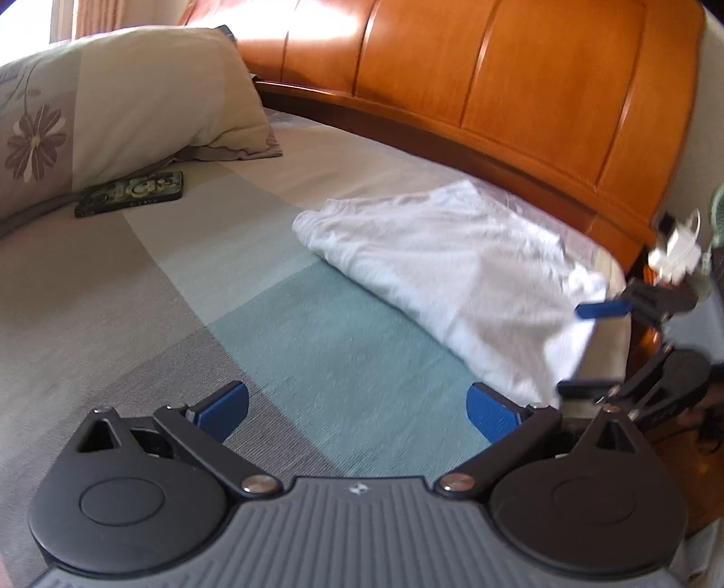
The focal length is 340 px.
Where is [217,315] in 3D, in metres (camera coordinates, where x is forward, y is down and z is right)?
(0.284, 0.009, -0.126)

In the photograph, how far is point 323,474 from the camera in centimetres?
19.8

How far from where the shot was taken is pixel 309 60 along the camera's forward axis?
26.73 inches

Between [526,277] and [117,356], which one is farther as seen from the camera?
[526,277]

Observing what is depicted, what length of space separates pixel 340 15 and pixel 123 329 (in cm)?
78.6

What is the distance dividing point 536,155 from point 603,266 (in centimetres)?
22.0

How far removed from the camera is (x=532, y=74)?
41.4 centimetres

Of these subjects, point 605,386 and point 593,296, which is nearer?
point 605,386

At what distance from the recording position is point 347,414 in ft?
0.759

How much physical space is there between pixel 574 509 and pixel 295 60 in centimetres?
97.0

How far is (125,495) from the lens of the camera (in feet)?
0.161

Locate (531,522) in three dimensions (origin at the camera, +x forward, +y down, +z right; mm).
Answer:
(47, 40, 32)

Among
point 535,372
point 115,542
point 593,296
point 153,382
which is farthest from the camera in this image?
point 593,296

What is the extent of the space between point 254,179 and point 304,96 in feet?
1.319

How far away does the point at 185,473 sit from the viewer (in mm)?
61

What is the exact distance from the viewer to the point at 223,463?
68 millimetres

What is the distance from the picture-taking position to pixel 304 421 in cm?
22.3

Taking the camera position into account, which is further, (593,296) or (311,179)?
(311,179)

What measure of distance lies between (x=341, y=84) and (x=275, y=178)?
1.213 ft

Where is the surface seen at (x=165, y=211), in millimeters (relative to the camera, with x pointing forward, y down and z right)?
(406, -132, -270)

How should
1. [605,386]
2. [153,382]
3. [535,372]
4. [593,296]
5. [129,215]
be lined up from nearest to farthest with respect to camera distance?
1. [605,386]
2. [153,382]
3. [535,372]
4. [593,296]
5. [129,215]

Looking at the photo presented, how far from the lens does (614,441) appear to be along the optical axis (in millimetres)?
72

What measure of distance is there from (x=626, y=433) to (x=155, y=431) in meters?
0.135
